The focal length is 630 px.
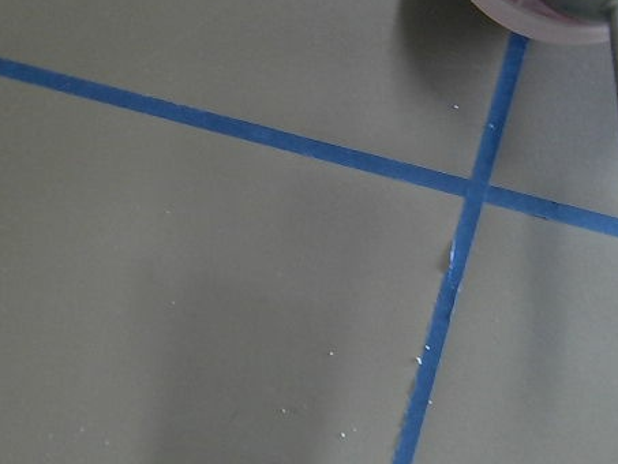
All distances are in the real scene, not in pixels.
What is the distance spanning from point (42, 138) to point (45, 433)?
0.162 m

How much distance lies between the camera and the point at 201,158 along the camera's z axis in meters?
0.352

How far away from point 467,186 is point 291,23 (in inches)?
5.20

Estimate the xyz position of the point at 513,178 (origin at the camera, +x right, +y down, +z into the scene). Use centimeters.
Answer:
(11.0, -2.9, 33.4)

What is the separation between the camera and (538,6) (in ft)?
0.931

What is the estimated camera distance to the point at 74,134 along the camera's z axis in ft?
1.183

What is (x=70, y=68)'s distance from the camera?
0.364 m

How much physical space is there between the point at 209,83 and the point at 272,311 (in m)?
0.130

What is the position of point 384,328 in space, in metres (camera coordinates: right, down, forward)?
(0.040, 0.052, 0.335)

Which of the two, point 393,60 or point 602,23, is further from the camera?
point 393,60

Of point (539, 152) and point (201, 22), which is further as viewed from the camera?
point (201, 22)

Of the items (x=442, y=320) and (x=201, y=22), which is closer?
(x=442, y=320)

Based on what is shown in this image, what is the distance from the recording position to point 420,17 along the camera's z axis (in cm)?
34.5

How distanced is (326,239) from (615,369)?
168 millimetres

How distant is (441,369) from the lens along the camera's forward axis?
330 millimetres

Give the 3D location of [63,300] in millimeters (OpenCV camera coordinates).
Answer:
(-134, 38, 355)

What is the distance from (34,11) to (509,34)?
0.870ft

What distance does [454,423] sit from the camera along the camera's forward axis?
1.074 ft

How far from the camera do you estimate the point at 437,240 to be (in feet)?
1.100

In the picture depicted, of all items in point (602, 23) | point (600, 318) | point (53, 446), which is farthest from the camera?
point (53, 446)

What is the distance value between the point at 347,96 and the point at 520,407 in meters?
0.191

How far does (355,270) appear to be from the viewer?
0.339 m

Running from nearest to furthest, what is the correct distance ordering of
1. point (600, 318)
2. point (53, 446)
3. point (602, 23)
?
point (602, 23), point (600, 318), point (53, 446)
